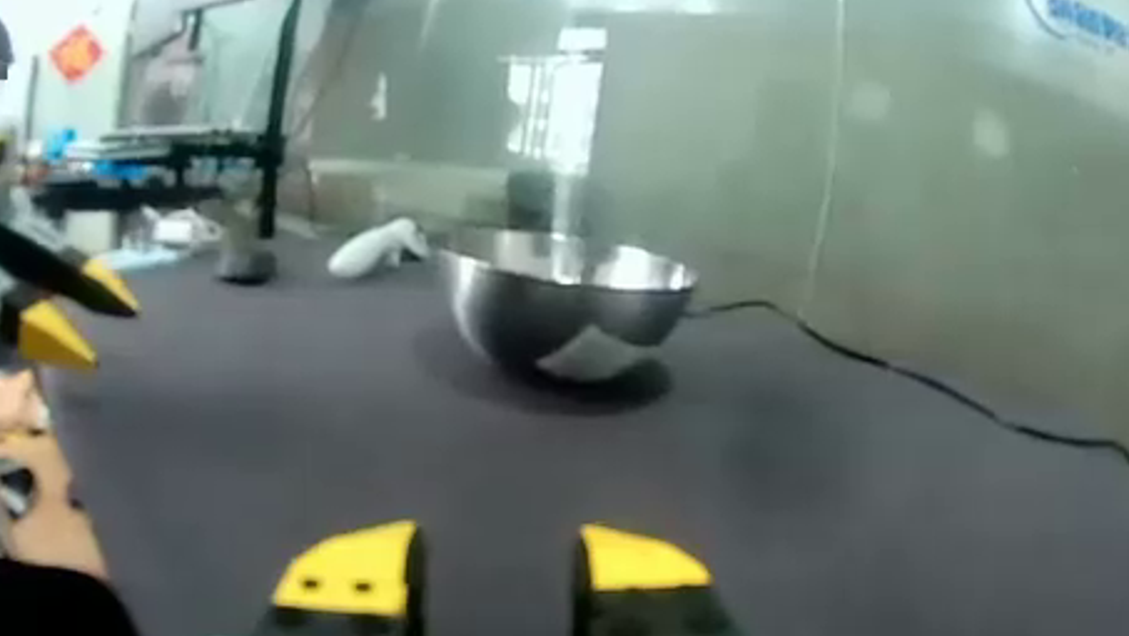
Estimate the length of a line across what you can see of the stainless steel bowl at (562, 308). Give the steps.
Real span ≈ 14.8 cm
Edges: (448, 289), (674, 325)
Apparent span = √((674 − 448)² + (325 − 289)²) = 229 px
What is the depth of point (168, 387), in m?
0.277
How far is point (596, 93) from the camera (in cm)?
78.8
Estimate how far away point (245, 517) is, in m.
0.189
